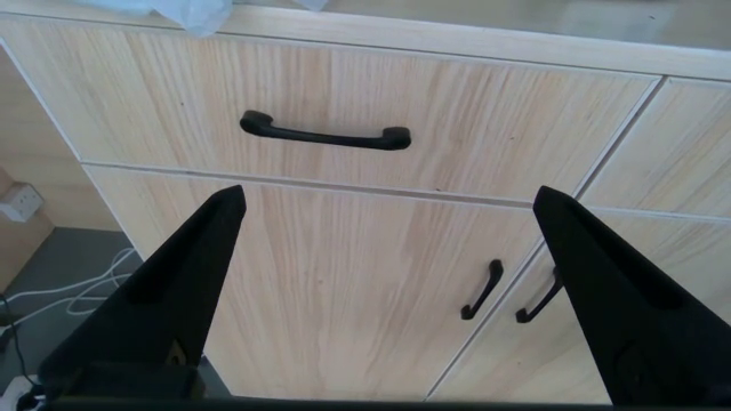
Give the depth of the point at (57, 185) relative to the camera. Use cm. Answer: 107.7 cm
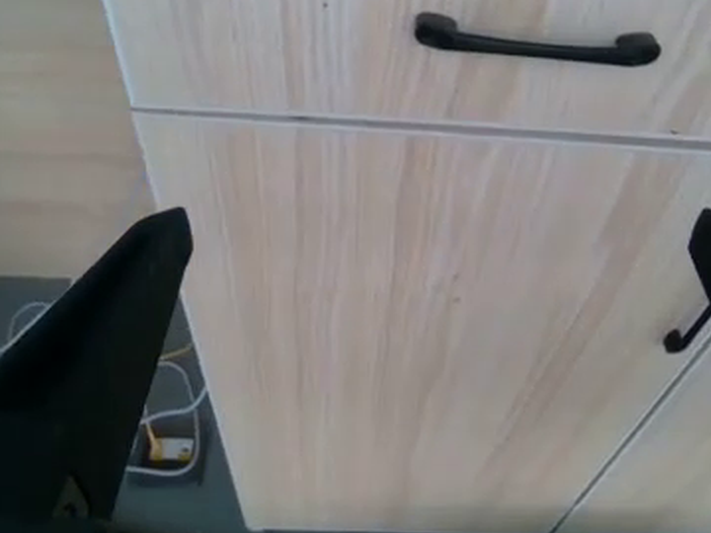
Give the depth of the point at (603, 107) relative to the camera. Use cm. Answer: 34.8 cm
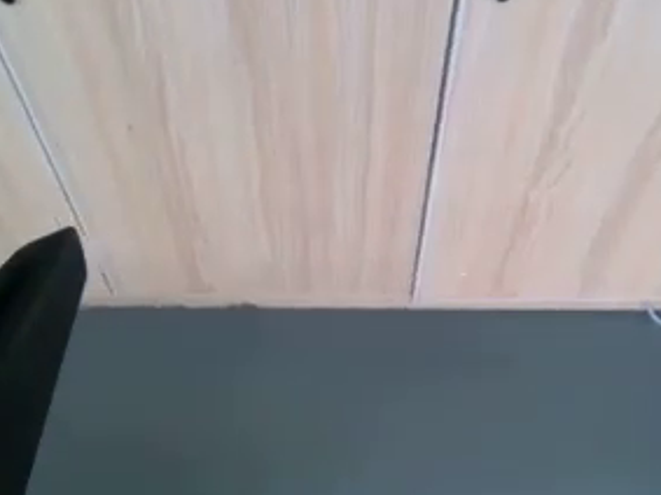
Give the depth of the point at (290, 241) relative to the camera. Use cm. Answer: 104.0 cm
